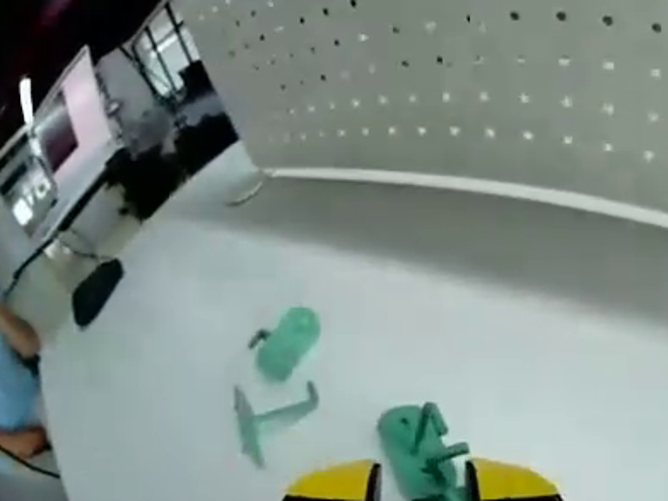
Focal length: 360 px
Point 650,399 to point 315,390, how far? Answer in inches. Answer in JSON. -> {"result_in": 6.4}
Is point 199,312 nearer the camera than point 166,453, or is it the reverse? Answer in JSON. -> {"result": "point 166,453"}
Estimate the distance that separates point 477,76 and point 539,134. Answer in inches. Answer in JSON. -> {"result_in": 2.0}
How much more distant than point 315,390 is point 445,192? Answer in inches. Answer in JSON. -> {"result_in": 3.3}
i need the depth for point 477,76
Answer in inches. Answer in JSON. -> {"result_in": 7.4}
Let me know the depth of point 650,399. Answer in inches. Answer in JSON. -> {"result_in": 3.9}
